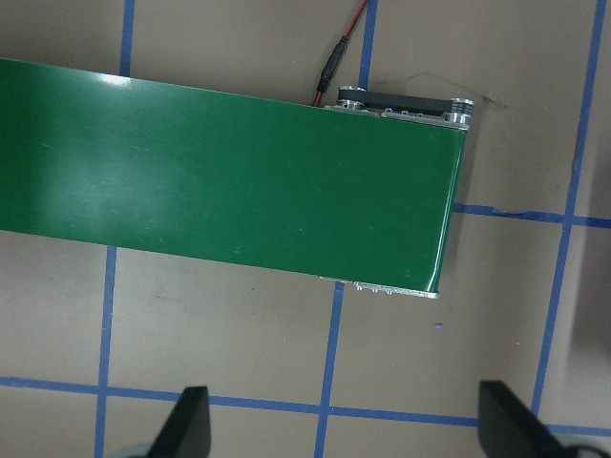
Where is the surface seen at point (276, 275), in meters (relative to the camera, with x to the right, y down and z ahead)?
(-0.037, 0.053, 0.474)

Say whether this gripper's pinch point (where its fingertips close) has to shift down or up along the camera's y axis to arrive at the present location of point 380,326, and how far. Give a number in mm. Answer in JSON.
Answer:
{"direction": "down", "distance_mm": 51}

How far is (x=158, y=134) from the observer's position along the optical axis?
1.287ft

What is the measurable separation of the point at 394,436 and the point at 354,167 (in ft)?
1.03

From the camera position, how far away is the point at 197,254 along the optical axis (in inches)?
15.84

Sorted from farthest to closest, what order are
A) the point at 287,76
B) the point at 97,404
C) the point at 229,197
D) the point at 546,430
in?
the point at 97,404, the point at 287,76, the point at 229,197, the point at 546,430

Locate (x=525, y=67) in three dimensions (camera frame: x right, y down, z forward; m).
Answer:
(0.223, -0.166, 0.459)

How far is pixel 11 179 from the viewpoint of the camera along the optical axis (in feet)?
1.31

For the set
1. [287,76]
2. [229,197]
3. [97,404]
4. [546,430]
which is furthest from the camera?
[97,404]

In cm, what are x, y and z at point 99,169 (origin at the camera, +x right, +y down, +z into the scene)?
(-19.0, -5.1, 39.5)

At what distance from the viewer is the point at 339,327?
1.583 feet

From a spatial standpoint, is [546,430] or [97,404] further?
[97,404]

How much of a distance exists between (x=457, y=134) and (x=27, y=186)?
0.39 meters

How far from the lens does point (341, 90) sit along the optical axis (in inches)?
16.47

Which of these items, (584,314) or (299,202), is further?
(584,314)

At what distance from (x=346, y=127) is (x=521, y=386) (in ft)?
1.17

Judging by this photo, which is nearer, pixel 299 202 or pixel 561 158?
pixel 299 202

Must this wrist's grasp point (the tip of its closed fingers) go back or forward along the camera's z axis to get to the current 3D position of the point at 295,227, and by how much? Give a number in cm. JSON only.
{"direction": "forward", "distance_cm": 24.2}

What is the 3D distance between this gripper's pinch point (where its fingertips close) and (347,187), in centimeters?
25.8

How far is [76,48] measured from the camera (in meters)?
0.44

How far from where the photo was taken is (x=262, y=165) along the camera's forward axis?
39.6 centimetres

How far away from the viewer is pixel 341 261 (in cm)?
40.5

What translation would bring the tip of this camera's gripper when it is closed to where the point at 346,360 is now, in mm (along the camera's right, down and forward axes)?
(28, 88, 327)

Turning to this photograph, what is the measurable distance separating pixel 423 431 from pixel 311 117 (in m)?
0.37

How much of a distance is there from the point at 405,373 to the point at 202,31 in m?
0.42

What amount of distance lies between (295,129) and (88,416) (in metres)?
0.39

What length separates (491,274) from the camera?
482 millimetres
